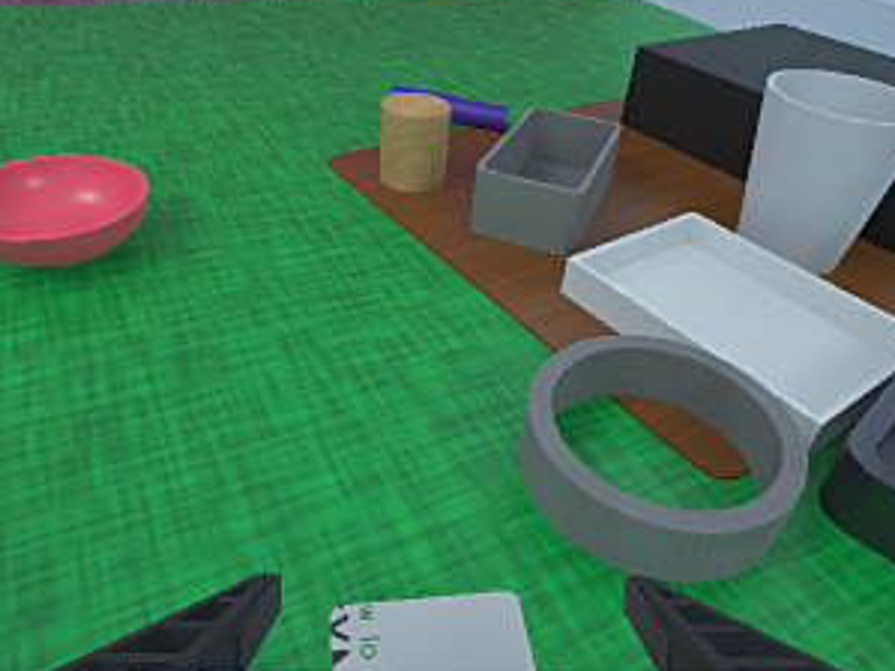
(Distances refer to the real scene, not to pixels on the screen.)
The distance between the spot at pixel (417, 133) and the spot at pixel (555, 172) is 3.8 inches.
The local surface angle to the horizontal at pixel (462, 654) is 0°.
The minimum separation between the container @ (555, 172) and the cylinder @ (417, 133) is 1.2 inches.
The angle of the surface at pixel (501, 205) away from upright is 0°.
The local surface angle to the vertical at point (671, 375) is 0°.
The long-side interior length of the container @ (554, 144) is 3.9 inches.
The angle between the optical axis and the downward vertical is 52°.
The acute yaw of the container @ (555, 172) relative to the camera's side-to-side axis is 68°.
